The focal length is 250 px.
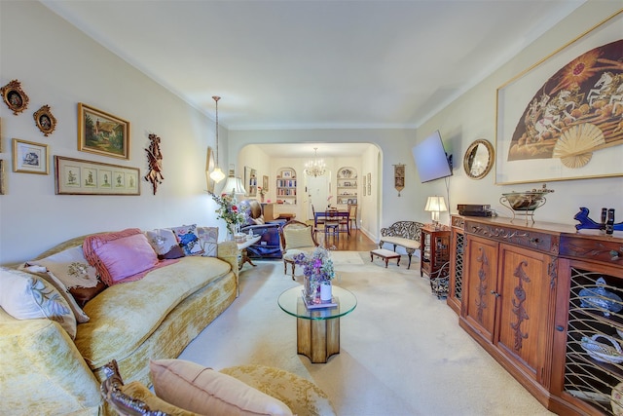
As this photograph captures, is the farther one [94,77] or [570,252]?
[94,77]

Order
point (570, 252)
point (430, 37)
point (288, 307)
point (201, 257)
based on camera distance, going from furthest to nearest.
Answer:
point (201, 257), point (430, 37), point (288, 307), point (570, 252)

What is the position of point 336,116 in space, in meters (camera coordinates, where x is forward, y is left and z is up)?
(4.54, -0.45, 1.65)

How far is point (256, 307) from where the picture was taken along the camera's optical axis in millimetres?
2814

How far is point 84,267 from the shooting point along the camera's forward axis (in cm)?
183

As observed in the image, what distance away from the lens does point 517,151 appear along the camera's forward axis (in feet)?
7.85

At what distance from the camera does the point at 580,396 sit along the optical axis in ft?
4.67

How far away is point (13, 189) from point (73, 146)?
0.57 metres

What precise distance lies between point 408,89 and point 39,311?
4005 mm

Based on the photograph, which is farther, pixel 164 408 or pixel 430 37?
pixel 430 37

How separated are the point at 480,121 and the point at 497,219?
1.48 metres

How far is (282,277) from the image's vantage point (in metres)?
3.79

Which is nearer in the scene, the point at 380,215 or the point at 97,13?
the point at 97,13

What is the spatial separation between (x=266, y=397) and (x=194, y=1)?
8.20ft

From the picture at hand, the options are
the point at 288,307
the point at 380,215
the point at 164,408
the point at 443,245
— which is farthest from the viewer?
the point at 380,215

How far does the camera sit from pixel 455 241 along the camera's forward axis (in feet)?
8.88

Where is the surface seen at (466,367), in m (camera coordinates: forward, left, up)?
(1.85, -1.14, -1.17)

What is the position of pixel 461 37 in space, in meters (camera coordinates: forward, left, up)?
(2.29, -1.36, 1.55)

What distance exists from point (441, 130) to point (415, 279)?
7.77ft

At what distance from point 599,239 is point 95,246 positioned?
3272 mm

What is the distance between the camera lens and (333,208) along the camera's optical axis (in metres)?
8.25

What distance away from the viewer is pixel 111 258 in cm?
202

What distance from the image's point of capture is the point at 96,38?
2.30 meters
